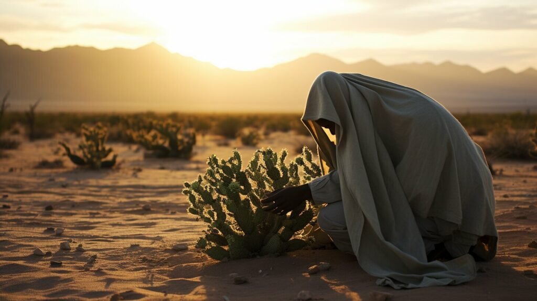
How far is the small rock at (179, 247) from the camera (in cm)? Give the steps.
Endpoints: (171, 247), (188, 246)
Actual size ≈ 15.5 cm
Size in pixels = √((188 − 171)² + (247 − 246)²) = 17 px
Focal length ≈ 550 px
Distance = focal length × actual size / size in pixels = 550 × 15.5 / 17 = 501.5 cm
